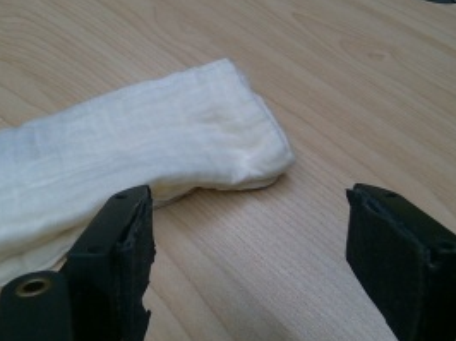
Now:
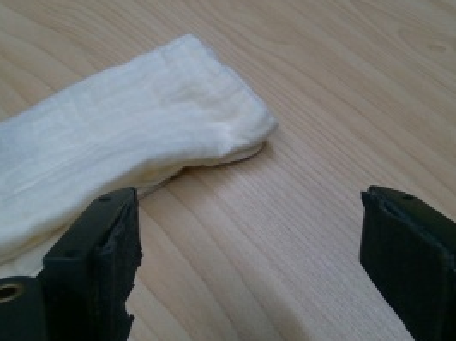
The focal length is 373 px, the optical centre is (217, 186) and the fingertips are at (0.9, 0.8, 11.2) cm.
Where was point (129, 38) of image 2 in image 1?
[81, 65]
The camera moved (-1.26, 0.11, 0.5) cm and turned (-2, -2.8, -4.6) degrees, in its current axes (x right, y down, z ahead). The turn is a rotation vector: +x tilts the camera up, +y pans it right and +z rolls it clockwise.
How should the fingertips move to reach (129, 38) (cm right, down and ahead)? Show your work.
In image 1: (81, 65)
Lens distortion: small
Without the rotation = (81, 65) rotated by (2, 2.8, 4.6) degrees = (110, 43)
Parallax in x = 110 - 129 = -19 px
Pixels from centre = 110 - 217 = -107 px
Depth = (focal length * move right - pixels from centre * move ahead) / parallax = (373 * (-1.26) - (-107) * 0.5) / (-19) = (-469.98 - (-53.5)) / (-19) = -416.48 / (-19) = 21.9 cm
Right of the camera = (x - centre x) * depth / focal length = (129 - 217) * 21.9 / 373 = -5.2 cm
Down from the camera = (y - centre y) * depth / focal length = (38 - 186) * 21.9 / 373 = -8.7 cm
Offset = (right, down, depth) - fingertips = (-5.2, -8.7, 21.9) - (0.9, 0.8, 11.2) = (-6.1, -9.5, 10.7) cm
Between the fingers? no
